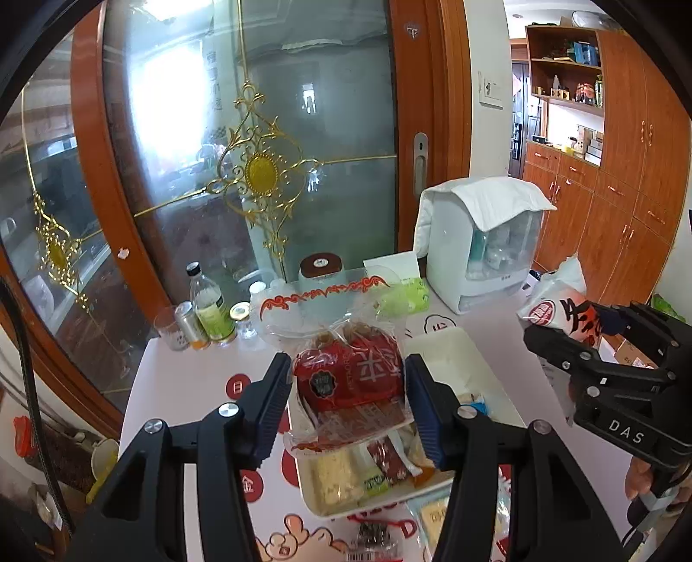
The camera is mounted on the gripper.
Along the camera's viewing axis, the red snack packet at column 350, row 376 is 9.7 centimetres out.
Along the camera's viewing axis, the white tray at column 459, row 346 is 44.5 centimetres out.
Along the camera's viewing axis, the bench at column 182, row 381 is 48.1 centimetres out.
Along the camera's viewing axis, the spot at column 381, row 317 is 13.3 centimetres out.
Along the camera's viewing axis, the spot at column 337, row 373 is 9.8 centimetres out.
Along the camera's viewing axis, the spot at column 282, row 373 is 9.9 centimetres out.
